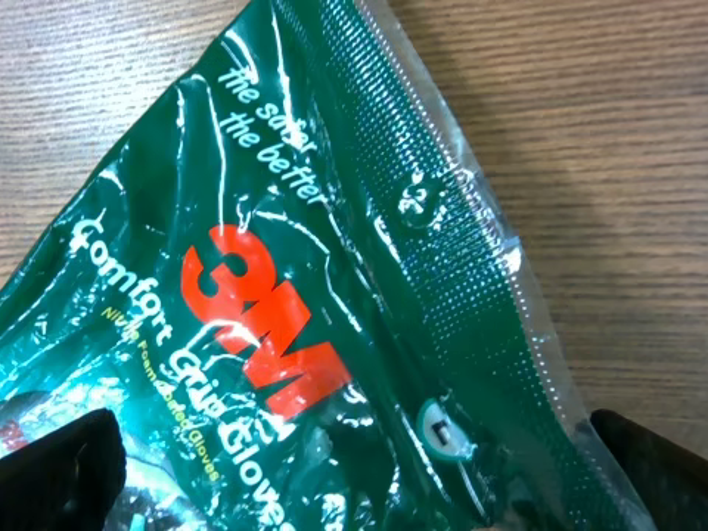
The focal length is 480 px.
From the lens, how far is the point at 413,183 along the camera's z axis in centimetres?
11.2

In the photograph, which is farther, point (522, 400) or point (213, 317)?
point (213, 317)

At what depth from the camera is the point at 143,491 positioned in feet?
0.490

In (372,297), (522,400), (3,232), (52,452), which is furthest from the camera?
(3,232)

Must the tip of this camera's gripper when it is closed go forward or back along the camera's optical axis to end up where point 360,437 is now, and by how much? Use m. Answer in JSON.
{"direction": "forward", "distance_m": 0.032}

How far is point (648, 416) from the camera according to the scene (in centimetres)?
13.3

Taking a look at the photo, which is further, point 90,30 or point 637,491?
point 90,30

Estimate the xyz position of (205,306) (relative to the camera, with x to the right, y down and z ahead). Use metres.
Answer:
(-0.043, 0.012, 0.140)

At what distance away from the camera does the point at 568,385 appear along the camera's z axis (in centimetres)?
13.2

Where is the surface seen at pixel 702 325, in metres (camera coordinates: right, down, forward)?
(0.093, 0.016, 0.126)

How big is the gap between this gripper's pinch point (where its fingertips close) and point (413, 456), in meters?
0.032

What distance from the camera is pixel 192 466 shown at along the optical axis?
0.144 m

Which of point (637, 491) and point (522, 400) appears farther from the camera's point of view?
point (522, 400)

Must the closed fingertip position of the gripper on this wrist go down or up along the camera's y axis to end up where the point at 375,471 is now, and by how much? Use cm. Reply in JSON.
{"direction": "down", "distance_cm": 2.0}

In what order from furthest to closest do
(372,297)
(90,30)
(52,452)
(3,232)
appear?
(3,232) → (90,30) → (372,297) → (52,452)

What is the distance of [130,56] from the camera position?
146mm

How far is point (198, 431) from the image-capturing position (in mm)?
143

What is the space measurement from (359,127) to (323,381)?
68 millimetres

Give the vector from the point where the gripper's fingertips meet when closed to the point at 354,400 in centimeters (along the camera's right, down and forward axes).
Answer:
(0.1, 0.2, 3.3)

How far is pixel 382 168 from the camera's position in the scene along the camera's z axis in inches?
4.54

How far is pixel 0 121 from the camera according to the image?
6.29 inches

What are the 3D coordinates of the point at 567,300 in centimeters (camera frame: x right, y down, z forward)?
(5.9, 1.0, 13.2)

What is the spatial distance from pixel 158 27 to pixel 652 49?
13.6cm

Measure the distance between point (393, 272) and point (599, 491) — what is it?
0.206 ft

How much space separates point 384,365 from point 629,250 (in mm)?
72

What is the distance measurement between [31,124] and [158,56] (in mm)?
52

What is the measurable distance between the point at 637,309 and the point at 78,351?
0.168 meters
